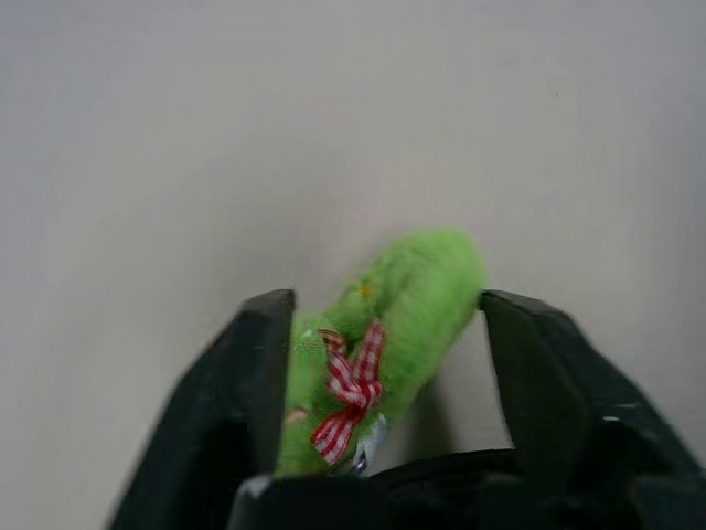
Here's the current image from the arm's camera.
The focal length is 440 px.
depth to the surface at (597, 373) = 2.6 in
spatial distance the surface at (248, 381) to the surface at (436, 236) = 2.7 in
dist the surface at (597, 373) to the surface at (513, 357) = 0.8 in
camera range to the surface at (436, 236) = 4.6 in
